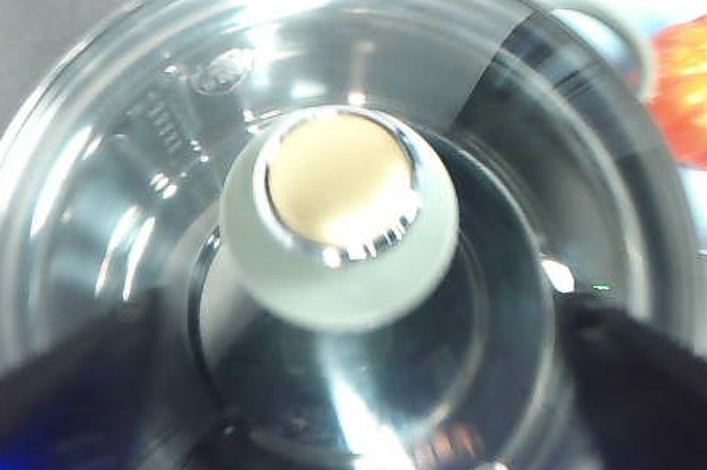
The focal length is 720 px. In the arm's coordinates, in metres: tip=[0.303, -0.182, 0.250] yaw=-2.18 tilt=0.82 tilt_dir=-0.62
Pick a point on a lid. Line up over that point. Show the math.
Lid: pixel (359, 159)
Spot straight below the gripper: (361, 439)
Gap right in the picture ≈ 0.000 m
Gap up in the picture ≈ 0.051 m
Picture right, in the arm's axes = (cos(yaw), sin(yaw)) = (cos(-2.18), sin(-2.18)) = (-0.572, -0.820)
Picture up, in the arm's axes = (-sin(yaw), cos(yaw)) = (0.820, -0.572)
Move = gap right * picture right + gap up * picture up = 0.000 * (-0.572, -0.820) + 0.051 * (0.820, -0.572) = (0.042, -0.029) m
Target = tip + move = (0.303, -0.182) + (0.042, -0.029) = (0.345, -0.211) m
Length of the move = sqrt(0.042^2 + (-0.029)^2) = 0.051 m
Already lined up (within 0.02 m)? 0.051 >= 0.02, so no
